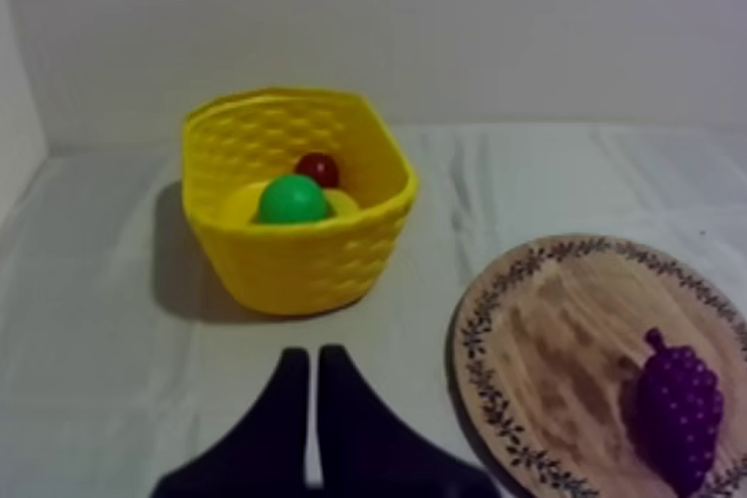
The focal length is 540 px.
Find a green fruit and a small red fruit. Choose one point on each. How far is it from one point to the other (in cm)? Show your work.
Green fruit: pixel (292, 203), depth ≈ 50.4 cm
Small red fruit: pixel (317, 167), depth ≈ 57.3 cm
Gap in the image plane ≈ 5.1 cm
Depth gap = 57.3 - 50.4 = 6.9 cm
Total distance = sqrt(gap in the image plane^2 + depth gap^2) = sqrt(5.1^2 + 6.9^2) = 8.6 cm
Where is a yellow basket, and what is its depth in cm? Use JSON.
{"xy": [295, 268], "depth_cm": 42.4}
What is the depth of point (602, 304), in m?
0.452
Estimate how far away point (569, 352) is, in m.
0.416
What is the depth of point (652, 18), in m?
0.602
